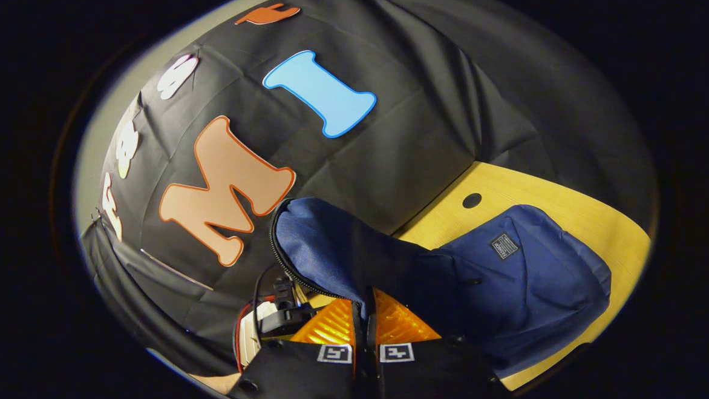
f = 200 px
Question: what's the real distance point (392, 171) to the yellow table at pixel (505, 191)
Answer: About 29.8 cm.

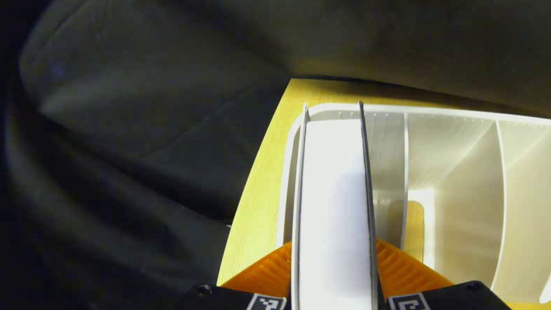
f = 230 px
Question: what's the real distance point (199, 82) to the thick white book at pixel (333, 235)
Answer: About 30.0 cm.

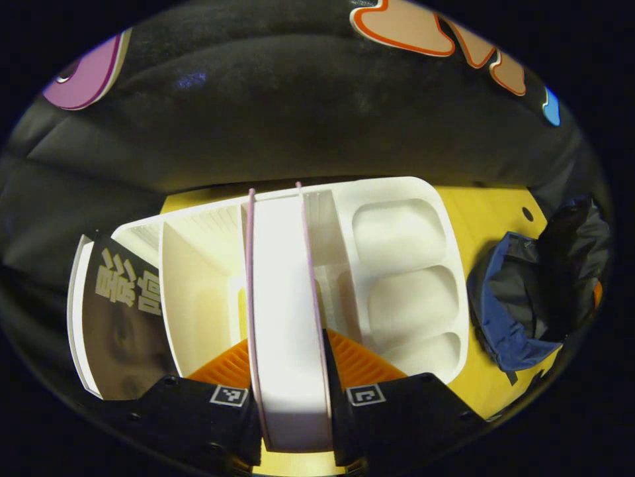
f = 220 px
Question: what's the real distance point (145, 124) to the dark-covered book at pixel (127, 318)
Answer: About 22.7 cm.

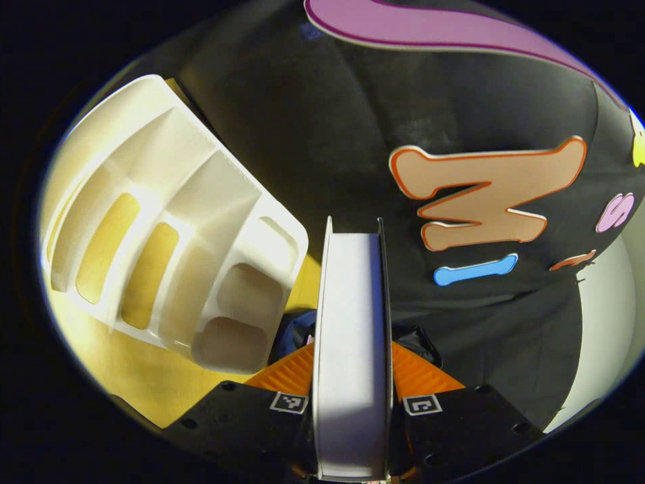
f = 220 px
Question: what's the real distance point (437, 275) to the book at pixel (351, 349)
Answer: About 53.8 cm.

